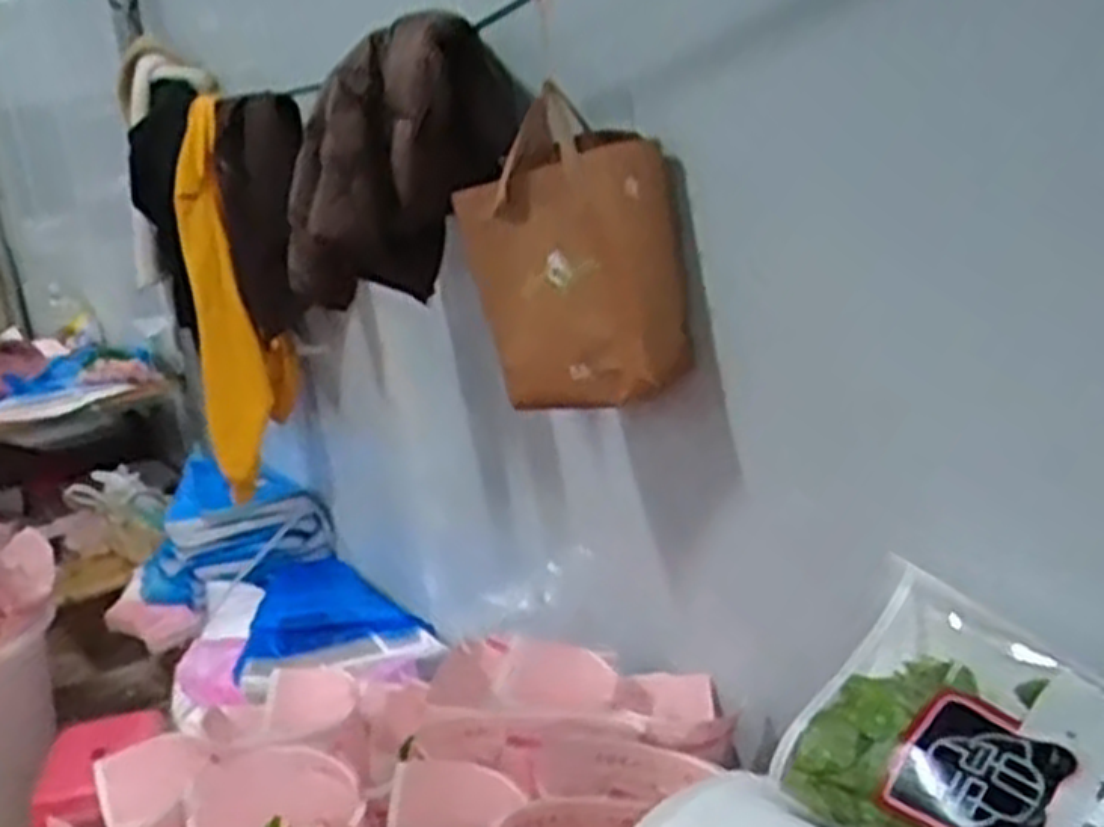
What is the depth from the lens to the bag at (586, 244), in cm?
127.8
